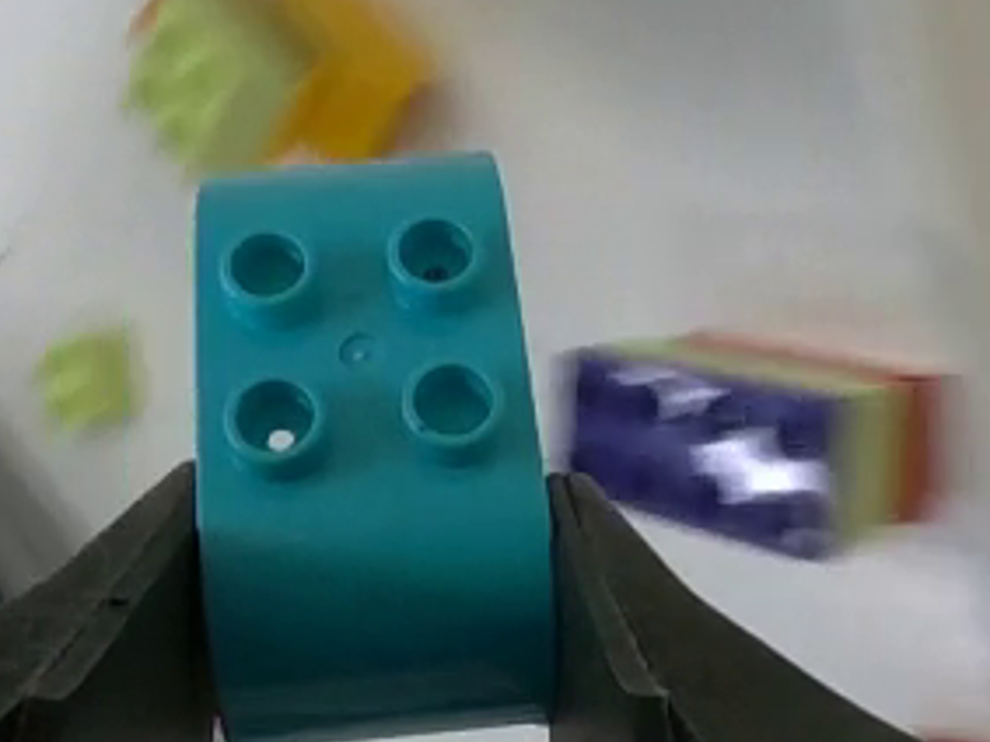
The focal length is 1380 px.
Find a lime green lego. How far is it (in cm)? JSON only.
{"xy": [218, 71], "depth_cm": 32.3}
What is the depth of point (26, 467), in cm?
55.8
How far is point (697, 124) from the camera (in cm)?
31.9
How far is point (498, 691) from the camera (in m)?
0.13
